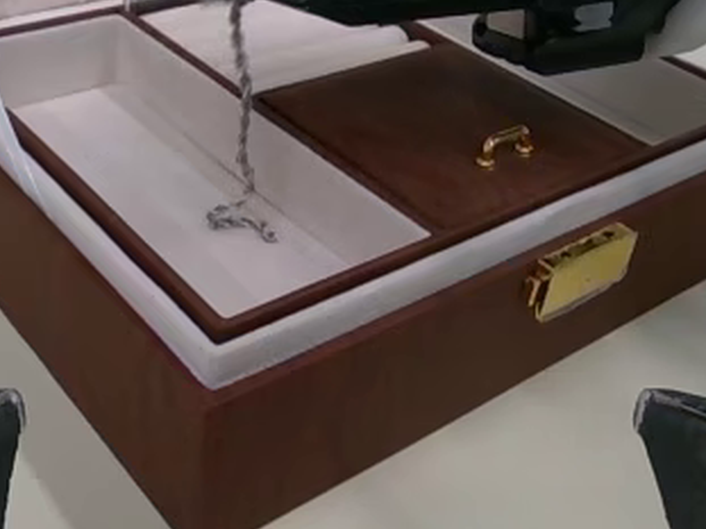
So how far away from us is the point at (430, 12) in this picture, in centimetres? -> Around 20.6 centimetres.
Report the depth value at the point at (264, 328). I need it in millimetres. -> 178 millimetres or so.
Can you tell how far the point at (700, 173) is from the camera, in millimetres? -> That's 270 millimetres.
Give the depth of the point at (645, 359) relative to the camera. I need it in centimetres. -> It's roughly 27.7 centimetres from the lens.
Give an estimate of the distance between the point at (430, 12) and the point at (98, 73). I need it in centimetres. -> 14.8 centimetres
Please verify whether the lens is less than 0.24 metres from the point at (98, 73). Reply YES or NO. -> NO
